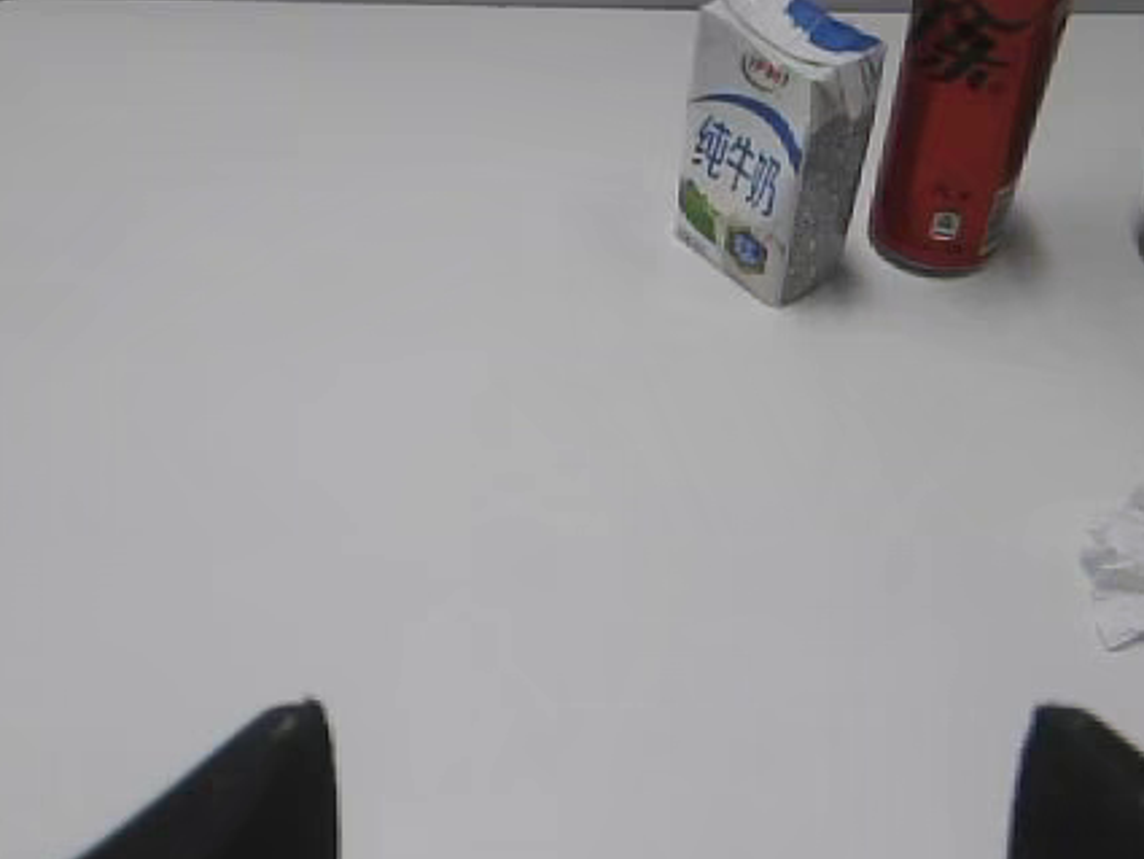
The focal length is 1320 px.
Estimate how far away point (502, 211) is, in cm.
55.4
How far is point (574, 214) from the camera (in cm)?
55.5
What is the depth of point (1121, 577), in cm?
42.8
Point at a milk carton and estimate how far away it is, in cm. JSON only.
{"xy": [784, 76], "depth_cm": 44.8}
